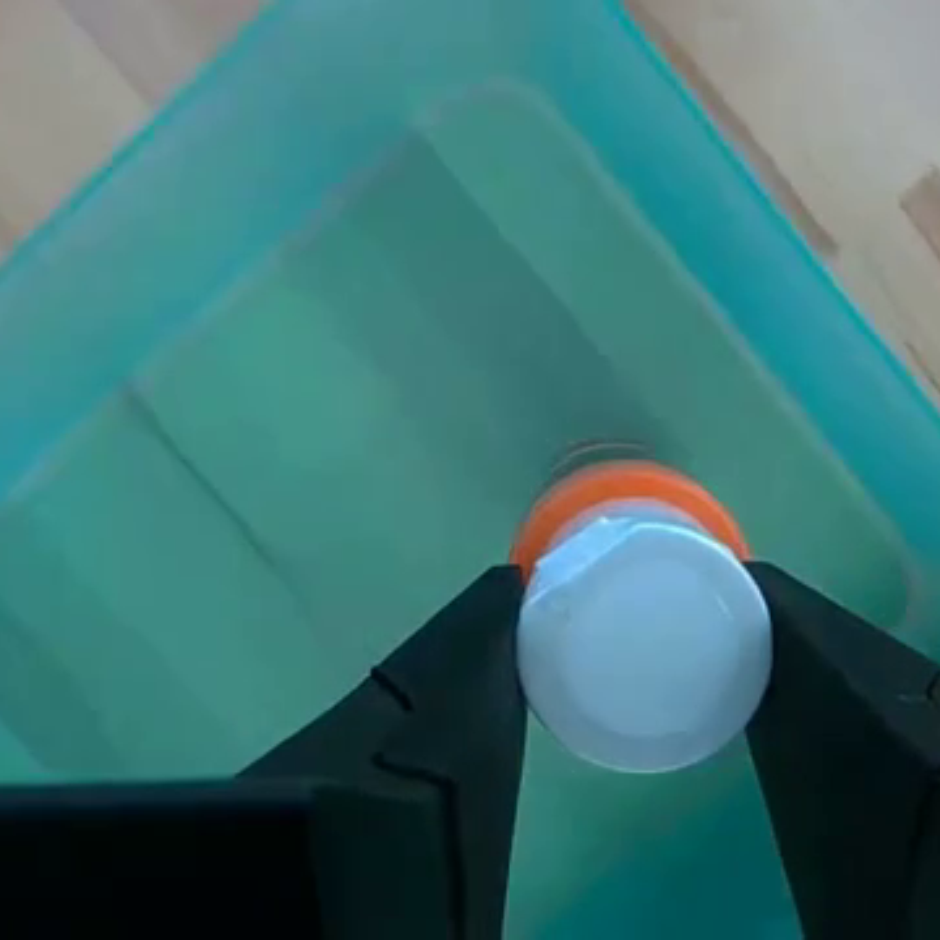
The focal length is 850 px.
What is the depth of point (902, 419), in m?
0.201
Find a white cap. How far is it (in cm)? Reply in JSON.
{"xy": [643, 614], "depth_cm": 8.9}
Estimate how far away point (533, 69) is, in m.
0.196
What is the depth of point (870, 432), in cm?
20.3
